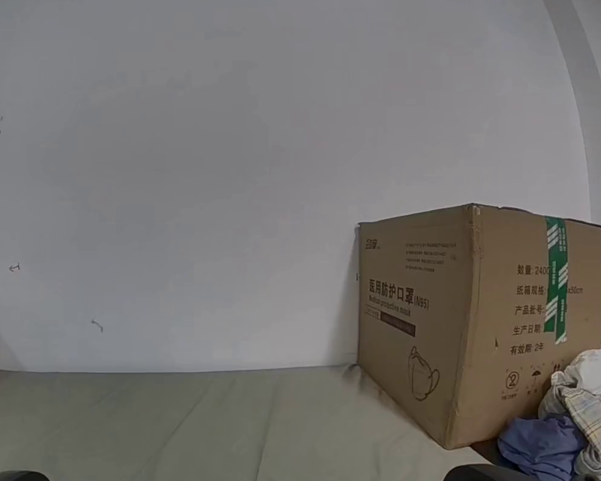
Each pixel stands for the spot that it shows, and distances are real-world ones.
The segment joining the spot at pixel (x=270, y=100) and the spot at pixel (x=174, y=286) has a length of 28.6 inches.
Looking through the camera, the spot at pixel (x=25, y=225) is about 38.4 inches away.
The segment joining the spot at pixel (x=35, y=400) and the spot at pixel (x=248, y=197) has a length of 36.7 inches.
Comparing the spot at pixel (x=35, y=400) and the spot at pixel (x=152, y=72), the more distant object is the spot at pixel (x=152, y=72).
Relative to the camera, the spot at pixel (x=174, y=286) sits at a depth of 42.5 inches.
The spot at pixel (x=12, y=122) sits 38.2 inches from the camera.
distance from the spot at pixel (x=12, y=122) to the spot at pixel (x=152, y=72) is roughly 23.2 inches
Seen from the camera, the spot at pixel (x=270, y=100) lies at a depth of 45.8 inches.
